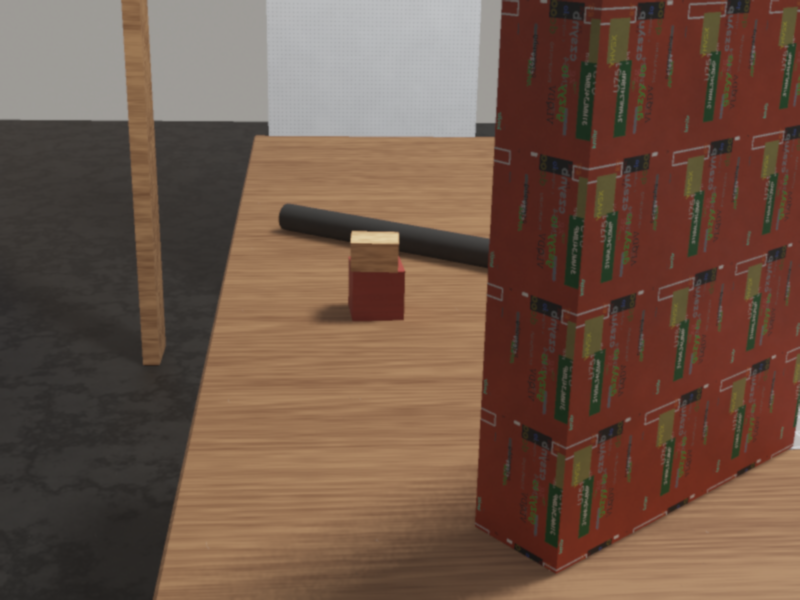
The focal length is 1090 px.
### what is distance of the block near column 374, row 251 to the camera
77.2 centimetres or so.

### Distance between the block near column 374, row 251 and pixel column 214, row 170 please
My estimate is 347.8 centimetres.

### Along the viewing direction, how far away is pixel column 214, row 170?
Approximately 415.0 centimetres.

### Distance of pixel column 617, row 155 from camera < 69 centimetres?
Yes.

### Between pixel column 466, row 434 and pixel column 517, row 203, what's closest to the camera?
It looks like pixel column 517, row 203 is nearer.

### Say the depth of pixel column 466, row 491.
About 55.8 centimetres.

